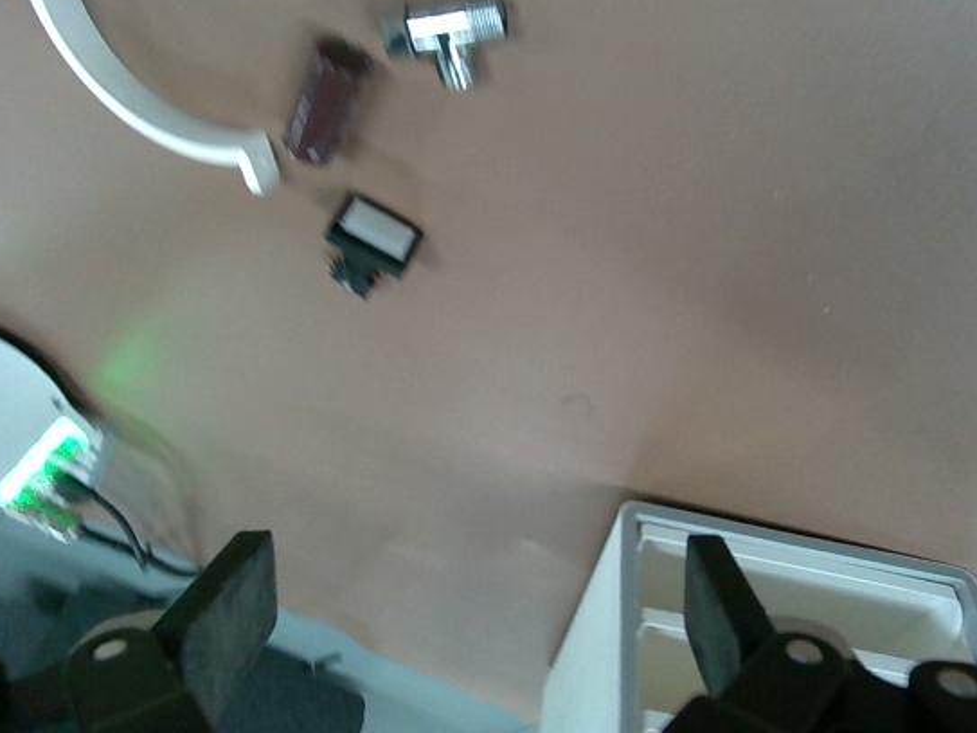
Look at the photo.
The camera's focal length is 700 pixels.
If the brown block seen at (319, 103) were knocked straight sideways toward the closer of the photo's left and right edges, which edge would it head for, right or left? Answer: left
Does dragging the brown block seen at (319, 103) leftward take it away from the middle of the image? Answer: yes
